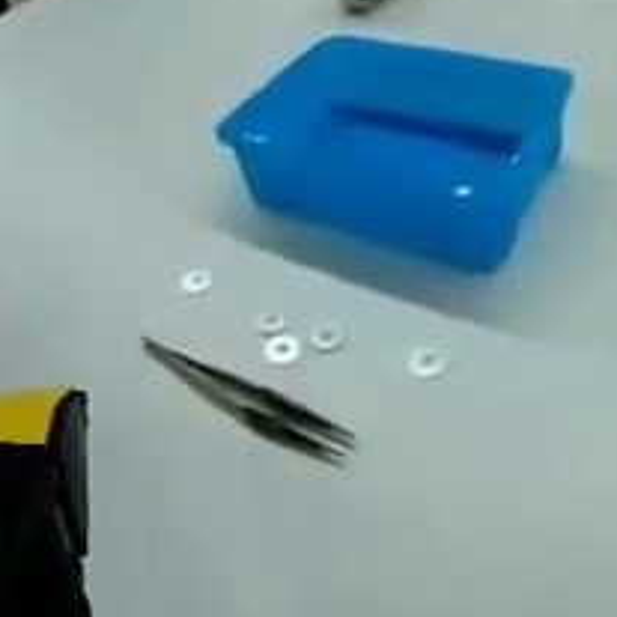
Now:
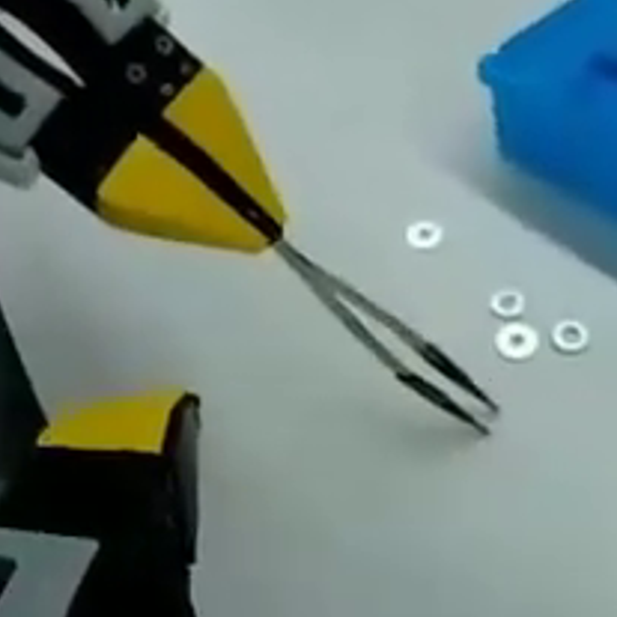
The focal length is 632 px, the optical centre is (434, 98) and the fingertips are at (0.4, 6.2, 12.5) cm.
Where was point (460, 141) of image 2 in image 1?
[219, 199]
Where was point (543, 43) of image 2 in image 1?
[277, 102]
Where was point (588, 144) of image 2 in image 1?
[325, 179]
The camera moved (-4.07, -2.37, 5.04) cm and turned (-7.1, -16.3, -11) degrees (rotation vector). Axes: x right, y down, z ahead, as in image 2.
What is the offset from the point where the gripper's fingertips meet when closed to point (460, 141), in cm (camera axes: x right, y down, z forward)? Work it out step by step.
Match in image 1: (219, 199)
Lens distortion: too large to triangulate
Depth ≈ 33.3 cm
Right of the camera = (x - centre x) * depth / focal length = (460 - 434) * 33.3 / 632 = 1.4 cm
Down from the camera = (y - centre y) * depth / focal length = (141 - 98) * 33.3 / 632 = 2.3 cm
Offset = (right, down, depth) - fingertips = (1.4, 2.3, 33.3) - (0.4, 6.2, 12.5) = (1.0, -3.9, 20.8) cm
Is that point where the fingertips would close? no
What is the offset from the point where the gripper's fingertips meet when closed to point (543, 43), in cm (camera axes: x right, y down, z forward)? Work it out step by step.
Match in image 1: (277, 102)
Lens distortion: too large to triangulate
Depth ≈ 32.7 cm
Right of the camera ≈ 5.8 cm
Down from the camera ≈ -2.9 cm
Offset = (right, down, depth) - fingertips = (5.8, -2.9, 32.7) - (0.4, 6.2, 12.5) = (5.4, -9.1, 20.2) cm
Is that point where the fingertips would close? no
